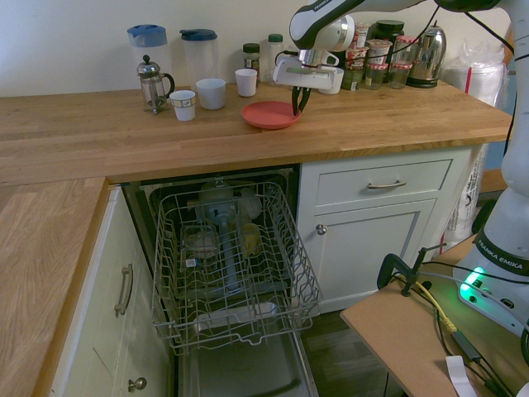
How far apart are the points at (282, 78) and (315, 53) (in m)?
0.119
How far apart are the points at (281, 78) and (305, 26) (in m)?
0.215
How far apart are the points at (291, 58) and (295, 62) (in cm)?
1.9
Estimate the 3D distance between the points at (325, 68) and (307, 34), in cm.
20.9
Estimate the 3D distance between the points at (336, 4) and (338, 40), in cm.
13.6
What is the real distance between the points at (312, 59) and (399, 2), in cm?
32.1
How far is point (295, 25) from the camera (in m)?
0.814
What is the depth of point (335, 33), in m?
0.827
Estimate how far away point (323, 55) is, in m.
0.955
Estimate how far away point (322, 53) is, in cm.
95.1
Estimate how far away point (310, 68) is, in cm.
97.9
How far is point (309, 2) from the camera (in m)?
0.890
